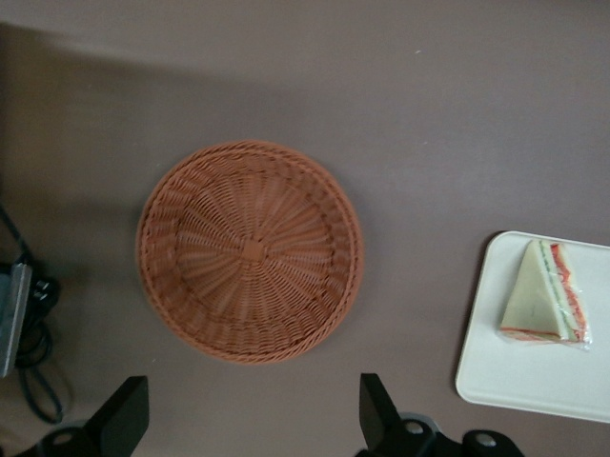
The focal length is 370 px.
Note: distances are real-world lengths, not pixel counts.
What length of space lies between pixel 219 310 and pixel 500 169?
445 millimetres

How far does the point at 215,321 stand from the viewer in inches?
20.64

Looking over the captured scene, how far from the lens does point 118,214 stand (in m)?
0.523

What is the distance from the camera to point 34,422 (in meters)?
0.566

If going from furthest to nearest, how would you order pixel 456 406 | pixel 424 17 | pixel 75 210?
pixel 456 406, pixel 75 210, pixel 424 17

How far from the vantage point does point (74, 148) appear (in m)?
0.510

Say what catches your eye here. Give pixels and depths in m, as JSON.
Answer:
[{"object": "reddish-brown woven basket", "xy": [249, 250], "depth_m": 0.515}]

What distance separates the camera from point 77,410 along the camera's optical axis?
1.851 feet

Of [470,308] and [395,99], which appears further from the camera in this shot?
[470,308]

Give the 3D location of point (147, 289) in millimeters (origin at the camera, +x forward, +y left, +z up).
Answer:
(483, 210, -74)

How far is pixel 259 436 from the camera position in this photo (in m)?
0.572

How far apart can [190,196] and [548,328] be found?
52.6 cm

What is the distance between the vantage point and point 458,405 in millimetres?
567

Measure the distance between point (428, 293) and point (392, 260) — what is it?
0.075 meters

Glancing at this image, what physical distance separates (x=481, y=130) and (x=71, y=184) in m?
0.579

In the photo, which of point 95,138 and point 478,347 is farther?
point 478,347

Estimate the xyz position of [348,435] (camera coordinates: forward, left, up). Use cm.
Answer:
(57.2, -6.3, -31.5)

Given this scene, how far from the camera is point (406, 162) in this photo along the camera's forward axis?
51.5 centimetres
